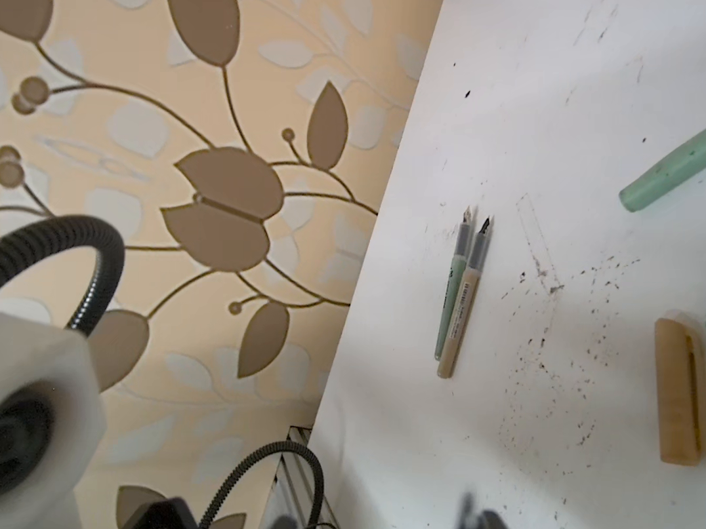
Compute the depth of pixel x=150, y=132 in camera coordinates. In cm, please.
55.2 centimetres.
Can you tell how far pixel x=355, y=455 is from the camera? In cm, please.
Estimated at 42.9 centimetres.
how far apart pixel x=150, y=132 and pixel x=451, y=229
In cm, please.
The distance is about 38.4 centimetres.
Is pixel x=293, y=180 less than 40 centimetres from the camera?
Nope.
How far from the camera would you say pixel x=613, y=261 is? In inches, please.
It's about 9.0 inches away.
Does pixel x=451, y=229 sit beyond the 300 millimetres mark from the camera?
Yep.
